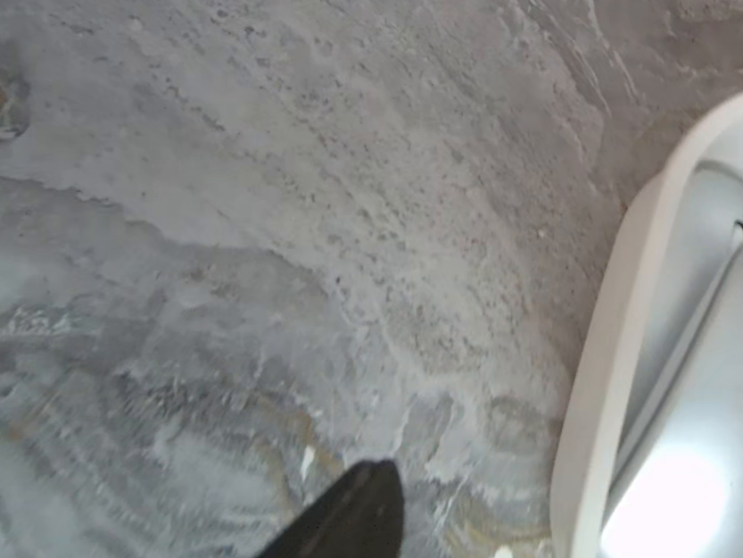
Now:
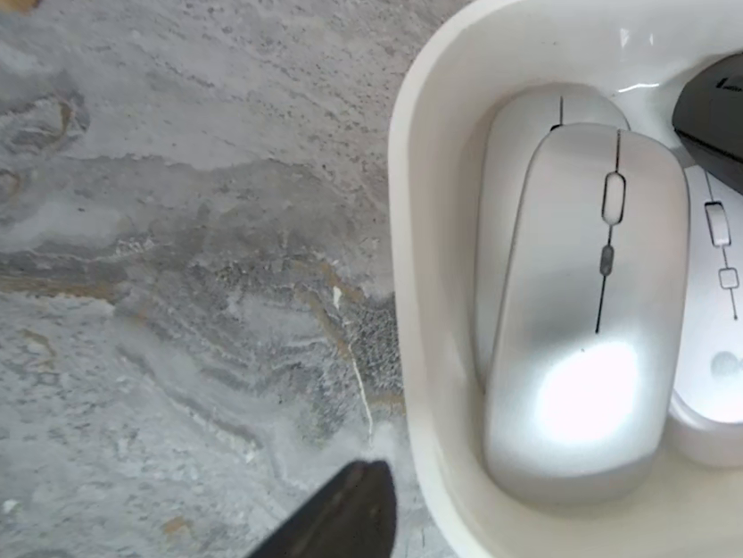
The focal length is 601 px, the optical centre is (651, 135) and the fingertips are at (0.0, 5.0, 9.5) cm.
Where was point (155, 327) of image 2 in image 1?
[34, 453]
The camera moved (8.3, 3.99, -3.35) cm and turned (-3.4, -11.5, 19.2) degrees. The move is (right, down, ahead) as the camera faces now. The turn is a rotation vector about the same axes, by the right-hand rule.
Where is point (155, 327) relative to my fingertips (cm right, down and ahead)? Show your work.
Match in image 1: (34, 453)
Lens distortion: small
With the camera's turn undone = (34, 453) rotated by (3.4, 11.5, -19.2) degrees = (357, 503)
Shift in x = 357 - 155 = 202 px
Pixels from centre = 357 - 651 = -294 px
Depth = (focal length · move right - pixels from centre · move ahead) / shift = (601 · 8.3 - (-294) · (-3.35)) / 202 = (4988.3 - 984.9) / 202 = 4003.4 / 202 = 19.8 cm
Right of the camera ≈ -16.4 cm
Down from the camera ≈ 5.9 cm
From the fingertips = (right, down, depth) - fingertips = (-16.4, 5.9, 19.8) - (0.0, 5.0, 9.5) = (-16.4, 0.9, 10.3) cm
Between the fingers? no
